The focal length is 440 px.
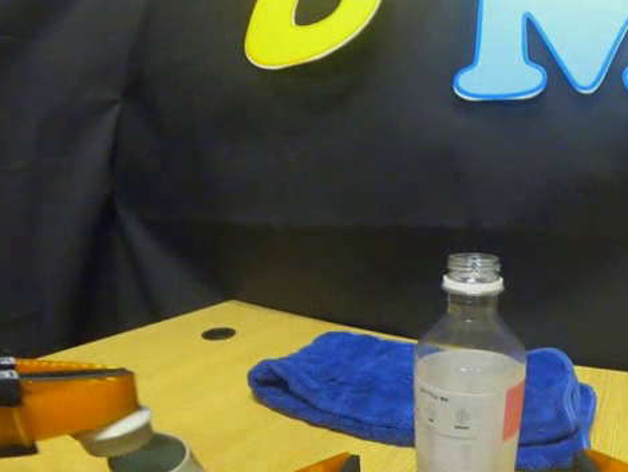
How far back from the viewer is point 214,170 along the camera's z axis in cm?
87.7

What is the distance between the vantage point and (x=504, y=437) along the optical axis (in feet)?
0.599

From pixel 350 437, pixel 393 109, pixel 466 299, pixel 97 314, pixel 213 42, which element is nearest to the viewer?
pixel 466 299

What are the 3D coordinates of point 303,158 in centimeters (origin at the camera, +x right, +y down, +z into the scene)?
(-2.3, -14.4, 71.1)

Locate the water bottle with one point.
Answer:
[469,416]

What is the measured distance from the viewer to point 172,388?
1.707 ft

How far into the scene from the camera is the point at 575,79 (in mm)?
423

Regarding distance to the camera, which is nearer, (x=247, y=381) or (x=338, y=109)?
(x=247, y=381)

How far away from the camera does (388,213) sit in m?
0.616

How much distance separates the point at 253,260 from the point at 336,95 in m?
0.377

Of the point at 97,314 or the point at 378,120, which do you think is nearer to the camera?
the point at 378,120

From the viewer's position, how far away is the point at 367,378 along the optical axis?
1.382 feet

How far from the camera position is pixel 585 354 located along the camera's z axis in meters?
0.443

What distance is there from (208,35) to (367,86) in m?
0.511

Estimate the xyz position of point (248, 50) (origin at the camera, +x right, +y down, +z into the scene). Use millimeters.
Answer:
(-160, -414, 788)

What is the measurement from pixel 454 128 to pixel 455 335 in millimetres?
424

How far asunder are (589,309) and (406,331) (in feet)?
0.916

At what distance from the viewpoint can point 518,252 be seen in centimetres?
49.5

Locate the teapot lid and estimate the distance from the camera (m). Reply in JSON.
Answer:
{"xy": [117, 433], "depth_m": 0.211}
